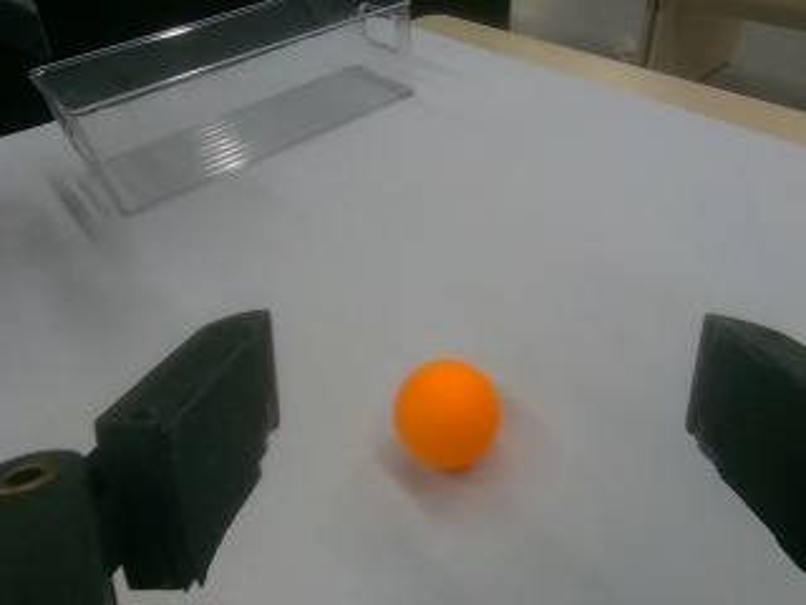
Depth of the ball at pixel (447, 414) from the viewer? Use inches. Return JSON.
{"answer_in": 7.6}
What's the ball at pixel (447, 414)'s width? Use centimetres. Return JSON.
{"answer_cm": 3.9}
